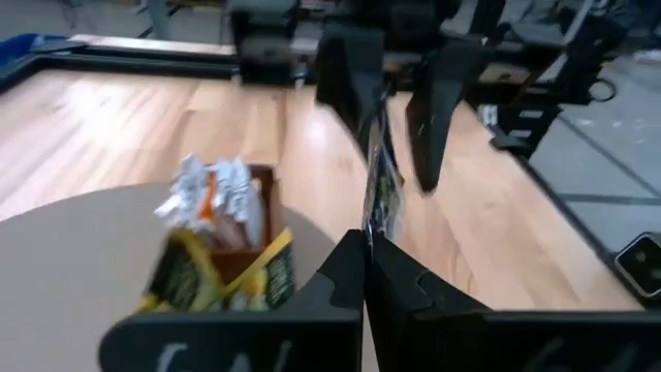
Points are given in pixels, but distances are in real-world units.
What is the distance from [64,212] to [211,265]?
7.18 inches

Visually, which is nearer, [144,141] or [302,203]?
[302,203]

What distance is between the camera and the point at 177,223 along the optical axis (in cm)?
21.8

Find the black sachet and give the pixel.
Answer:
(374, 223)

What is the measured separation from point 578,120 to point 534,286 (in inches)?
125.05

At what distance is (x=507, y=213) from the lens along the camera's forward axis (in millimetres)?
380

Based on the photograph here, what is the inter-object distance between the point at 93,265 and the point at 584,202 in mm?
2298

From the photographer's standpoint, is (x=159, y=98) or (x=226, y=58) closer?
(x=159, y=98)

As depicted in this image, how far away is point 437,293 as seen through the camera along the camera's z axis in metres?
0.06

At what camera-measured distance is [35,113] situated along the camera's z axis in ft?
1.41

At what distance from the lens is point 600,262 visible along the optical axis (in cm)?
33.4

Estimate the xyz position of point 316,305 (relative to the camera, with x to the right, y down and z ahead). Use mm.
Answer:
(-3, 21, 61)

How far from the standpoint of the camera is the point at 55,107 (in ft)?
1.47

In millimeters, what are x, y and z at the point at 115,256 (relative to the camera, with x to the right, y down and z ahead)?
(-183, 57, 278)

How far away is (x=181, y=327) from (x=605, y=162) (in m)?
2.94

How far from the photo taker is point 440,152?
0.509 ft

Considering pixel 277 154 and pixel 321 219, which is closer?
pixel 321 219

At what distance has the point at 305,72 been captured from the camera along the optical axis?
0.58 m
